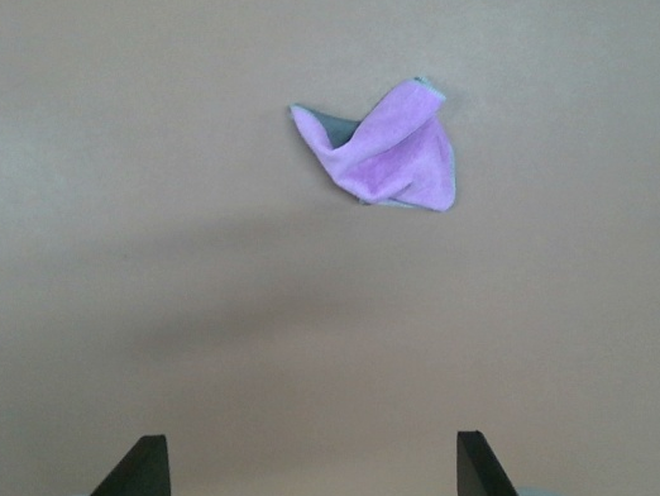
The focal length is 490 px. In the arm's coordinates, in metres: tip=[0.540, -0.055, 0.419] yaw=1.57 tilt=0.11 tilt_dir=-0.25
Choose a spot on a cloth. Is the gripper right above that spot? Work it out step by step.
Cloth: at (388, 158)
Going straight down, the gripper lands at: (344, 233)
Error right in the picture: about 0.049 m
Error up in the picture: about 0.086 m
Picture right, in the arm's axes = (cos(yaw), sin(yaw)) = (cos(1.57), sin(1.57)) = (0.001, 1.000)
Picture up, in the arm's axes = (-sin(yaw), cos(yaw)) = (-1.000, 0.001)
Move = error right * picture right + error up * picture up = 0.049 * (0.001, 1.000) + 0.086 * (-1.000, 0.001) = (-0.086, 0.049) m
Target = tip + move = (0.540, -0.055) + (-0.086, 0.049) = (0.454, -0.006) m
Distance to move = sqrt((-0.086)^2 + 0.049^2) = 0.099 m
Lined up (within 0.02 m)? 0.099 >= 0.02, so no
